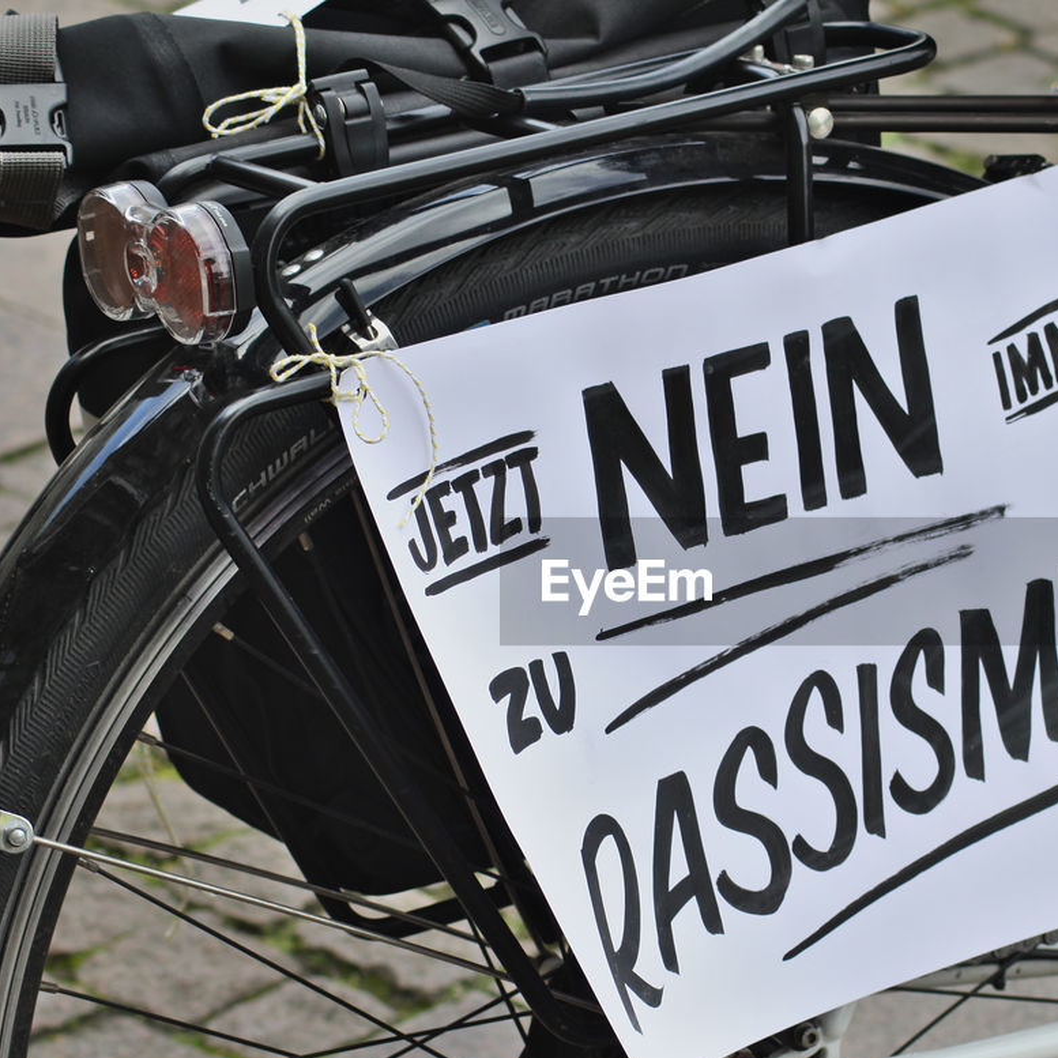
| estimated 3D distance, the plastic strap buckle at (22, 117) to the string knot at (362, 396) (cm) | 16.1 |
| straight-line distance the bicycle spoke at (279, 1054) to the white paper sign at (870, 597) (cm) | 44.4 |
